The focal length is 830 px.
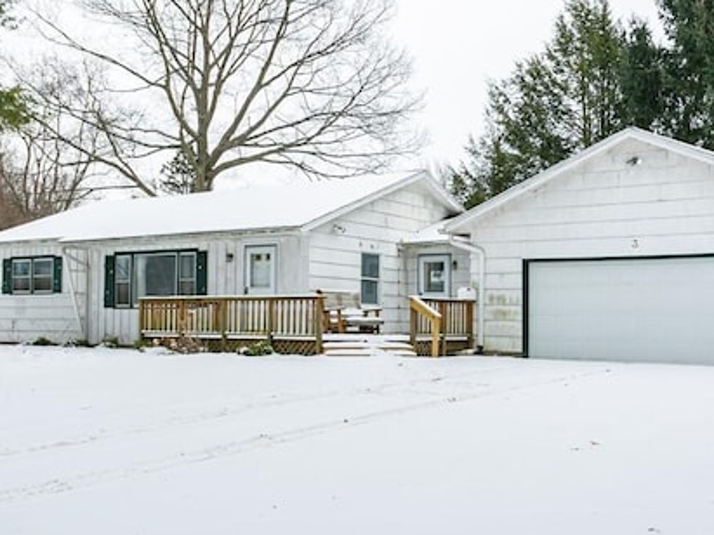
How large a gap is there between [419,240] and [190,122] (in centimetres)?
1353

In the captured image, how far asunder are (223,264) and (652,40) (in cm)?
1479

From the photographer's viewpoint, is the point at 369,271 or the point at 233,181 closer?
the point at 369,271

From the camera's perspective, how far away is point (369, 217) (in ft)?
58.1

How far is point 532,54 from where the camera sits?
28350 millimetres

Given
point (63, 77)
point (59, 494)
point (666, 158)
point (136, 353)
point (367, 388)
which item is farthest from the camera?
point (63, 77)

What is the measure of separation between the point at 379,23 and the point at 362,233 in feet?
40.4

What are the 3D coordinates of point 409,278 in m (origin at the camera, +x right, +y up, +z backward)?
(1.19, -0.26, -18.71)

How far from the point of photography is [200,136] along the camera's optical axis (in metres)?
28.1

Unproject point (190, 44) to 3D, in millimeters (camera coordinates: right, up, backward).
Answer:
(-5369, 7221, -27370)

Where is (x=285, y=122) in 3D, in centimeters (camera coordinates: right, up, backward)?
(-240, 494, -2853)

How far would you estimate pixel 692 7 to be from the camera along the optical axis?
23169mm

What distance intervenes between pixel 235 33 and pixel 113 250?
35.0 ft

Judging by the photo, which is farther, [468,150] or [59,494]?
[468,150]

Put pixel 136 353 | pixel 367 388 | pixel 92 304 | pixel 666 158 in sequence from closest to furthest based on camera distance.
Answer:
pixel 367 388 < pixel 666 158 < pixel 136 353 < pixel 92 304

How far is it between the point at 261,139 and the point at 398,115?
4749 millimetres

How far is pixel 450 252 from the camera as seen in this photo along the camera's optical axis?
17974 mm

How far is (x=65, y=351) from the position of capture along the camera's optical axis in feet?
56.2

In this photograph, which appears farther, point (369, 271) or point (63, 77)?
point (63, 77)

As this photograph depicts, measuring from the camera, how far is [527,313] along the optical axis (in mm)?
15117

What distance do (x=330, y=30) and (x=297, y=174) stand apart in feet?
16.5

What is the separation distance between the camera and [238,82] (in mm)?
28387

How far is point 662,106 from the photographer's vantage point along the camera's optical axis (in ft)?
78.4
